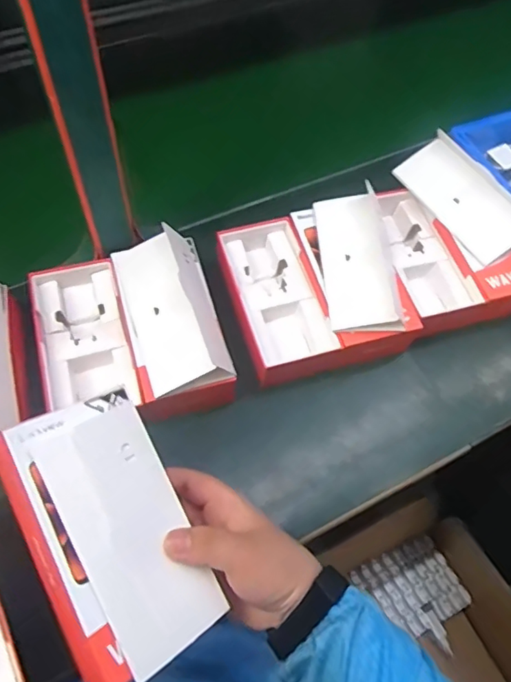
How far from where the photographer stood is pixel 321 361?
572 millimetres

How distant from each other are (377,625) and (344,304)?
0.998ft

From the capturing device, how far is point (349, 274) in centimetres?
58.7

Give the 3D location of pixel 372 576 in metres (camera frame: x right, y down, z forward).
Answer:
(0.225, 0.451, 1.040)

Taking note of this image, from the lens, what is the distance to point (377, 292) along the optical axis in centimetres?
56.5

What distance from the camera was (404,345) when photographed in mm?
611

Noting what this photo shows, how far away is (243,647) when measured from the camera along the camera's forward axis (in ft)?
1.903

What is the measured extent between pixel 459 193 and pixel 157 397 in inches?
17.09

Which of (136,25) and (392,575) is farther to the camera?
(392,575)

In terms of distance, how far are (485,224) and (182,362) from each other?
39.5 cm

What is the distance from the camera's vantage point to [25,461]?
35.3cm

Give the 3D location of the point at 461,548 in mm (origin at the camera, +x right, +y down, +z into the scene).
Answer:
(407, 410, 1073)

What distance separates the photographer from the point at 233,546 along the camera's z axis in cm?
38.5

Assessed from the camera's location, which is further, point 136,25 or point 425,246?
point 136,25

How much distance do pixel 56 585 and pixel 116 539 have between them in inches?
1.83

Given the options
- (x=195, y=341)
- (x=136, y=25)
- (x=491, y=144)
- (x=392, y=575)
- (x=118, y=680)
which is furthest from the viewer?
(x=392, y=575)

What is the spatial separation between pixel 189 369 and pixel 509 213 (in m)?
0.415

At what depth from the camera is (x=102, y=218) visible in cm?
58.9

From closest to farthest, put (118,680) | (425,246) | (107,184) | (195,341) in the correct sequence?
(118,680) → (195,341) → (107,184) → (425,246)

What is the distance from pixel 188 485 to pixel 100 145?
0.333 m

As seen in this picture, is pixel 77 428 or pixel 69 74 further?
pixel 69 74

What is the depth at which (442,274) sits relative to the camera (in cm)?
65.3

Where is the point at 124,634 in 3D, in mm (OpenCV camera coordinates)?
(-85, 191, 353)
